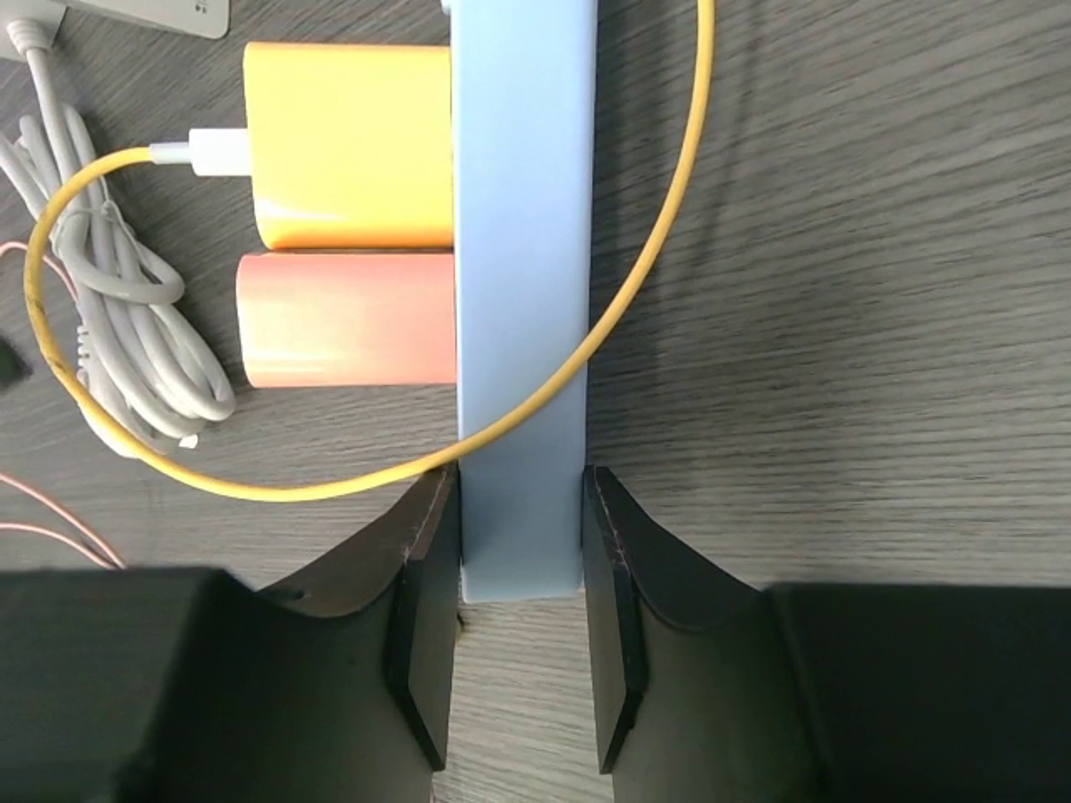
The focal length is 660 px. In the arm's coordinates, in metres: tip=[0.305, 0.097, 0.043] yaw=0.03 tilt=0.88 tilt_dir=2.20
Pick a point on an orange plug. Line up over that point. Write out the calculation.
Orange plug: pixel (348, 143)
Where the gripper would land: (525, 479)
Error right in the picture ~ -0.029 m
Error up in the picture ~ 0.072 m
Picture right, in the arm's axes = (cos(yaw), sin(yaw)) = (cos(0.03), sin(0.03)) = (1.000, 0.030)
Picture up, in the arm's axes = (-sin(yaw), cos(yaw)) = (-0.030, 1.000)
Move = error right * picture right + error up * picture up = -0.029 * (1.000, 0.030) + 0.072 * (-0.030, 1.000) = (-0.031, 0.071) m
Goal = tip + move = (0.305, 0.097) + (-0.031, 0.071) = (0.274, 0.168) m
Length of the move = sqrt((-0.031)**2 + 0.071**2) = 0.077 m
Lined up before the move (within 0.02 m)? 0.077 >= 0.02, so no
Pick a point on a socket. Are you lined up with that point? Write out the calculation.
Socket: pixel (522, 251)
Where the gripper would land: (525, 479)
Error right in the picture ~ 0.008 m
Error up in the picture ~ 0.050 m
Picture right, in the arm's axes = (cos(yaw), sin(yaw)) = (cos(0.03), sin(0.03)) = (1.000, 0.030)
Picture up, in the arm's axes = (-sin(yaw), cos(yaw)) = (-0.030, 1.000)
Move = error right * picture right + error up * picture up = 0.008 * (1.000, 0.030) + 0.050 * (-0.030, 1.000) = (0.007, 0.050) m
Goal = tip + move = (0.305, 0.097) + (0.007, 0.050) = (0.312, 0.147) m
Length of the move = sqrt(0.007**2 + 0.050**2) = 0.050 m
Lined up (within 0.02 m)? 0.050 >= 0.02, so no
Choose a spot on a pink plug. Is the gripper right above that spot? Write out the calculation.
Pink plug: pixel (343, 318)
Where the gripper would land: (525, 479)
Error right in the picture ~ -0.027 m
Error up in the picture ~ 0.037 m
Picture right, in the arm's axes = (cos(yaw), sin(yaw)) = (cos(0.03), sin(0.03)) = (1.000, 0.030)
Picture up, in the arm's axes = (-sin(yaw), cos(yaw)) = (-0.030, 1.000)
Move = error right * picture right + error up * picture up = -0.027 * (1.000, 0.030) + 0.037 * (-0.030, 1.000) = (-0.028, 0.036) m
Goal = tip + move = (0.305, 0.097) + (-0.028, 0.036) = (0.277, 0.133) m
Length of the move = sqrt((-0.028)**2 + 0.036**2) = 0.046 m
Lined up (within 0.02 m)? 0.046 >= 0.02, so no
